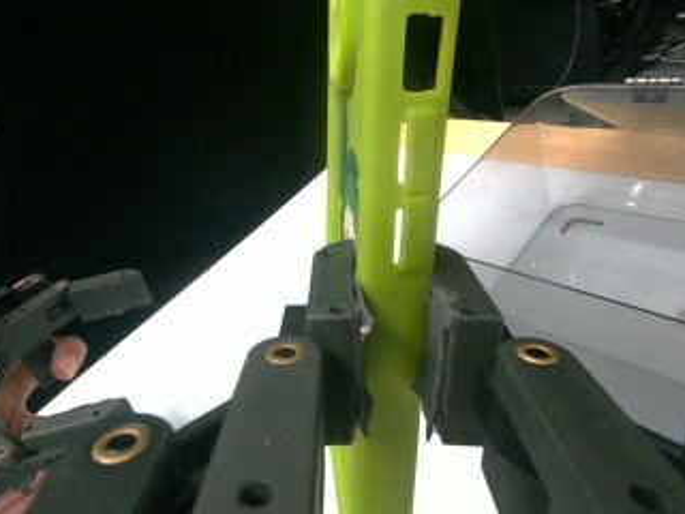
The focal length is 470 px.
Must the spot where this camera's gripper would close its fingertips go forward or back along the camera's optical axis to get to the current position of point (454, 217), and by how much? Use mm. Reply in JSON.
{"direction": "forward", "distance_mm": 169}

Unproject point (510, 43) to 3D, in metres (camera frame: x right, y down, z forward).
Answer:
(0.493, -0.626, 1.363)

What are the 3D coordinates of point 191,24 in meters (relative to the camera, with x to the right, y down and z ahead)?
(-0.294, -0.452, 0.896)

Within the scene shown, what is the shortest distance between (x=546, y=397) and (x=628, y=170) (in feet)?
1.118

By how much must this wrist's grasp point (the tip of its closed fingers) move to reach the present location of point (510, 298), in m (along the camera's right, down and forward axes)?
(0.074, 0.014, 0.115)

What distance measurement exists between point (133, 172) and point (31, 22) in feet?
0.939

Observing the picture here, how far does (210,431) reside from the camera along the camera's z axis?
0.221 ft

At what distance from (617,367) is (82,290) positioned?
277 millimetres

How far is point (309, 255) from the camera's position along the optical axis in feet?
1.474

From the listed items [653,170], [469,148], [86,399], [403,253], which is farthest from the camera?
[469,148]

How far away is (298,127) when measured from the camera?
1.123 metres

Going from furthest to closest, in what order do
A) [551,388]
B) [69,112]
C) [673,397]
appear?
[69,112] > [673,397] > [551,388]

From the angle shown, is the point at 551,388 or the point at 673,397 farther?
the point at 673,397

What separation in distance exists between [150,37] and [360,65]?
0.934m

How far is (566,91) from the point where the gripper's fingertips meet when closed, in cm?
26.8

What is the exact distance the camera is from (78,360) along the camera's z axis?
26.8 centimetres

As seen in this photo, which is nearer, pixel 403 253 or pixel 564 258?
pixel 403 253

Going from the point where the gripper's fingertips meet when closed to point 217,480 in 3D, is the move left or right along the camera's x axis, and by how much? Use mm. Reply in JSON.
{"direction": "left", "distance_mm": 21}

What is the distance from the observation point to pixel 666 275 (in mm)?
295

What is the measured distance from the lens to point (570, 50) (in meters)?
1.310

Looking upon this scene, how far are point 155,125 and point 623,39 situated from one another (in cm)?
151.4

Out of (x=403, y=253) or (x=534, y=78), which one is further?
(x=534, y=78)

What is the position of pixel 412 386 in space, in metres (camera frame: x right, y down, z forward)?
(0.014, 0.026, 0.093)

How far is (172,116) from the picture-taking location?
924 millimetres

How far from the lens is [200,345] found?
409 mm

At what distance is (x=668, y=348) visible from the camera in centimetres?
17.9

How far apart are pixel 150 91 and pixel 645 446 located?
98.4 cm
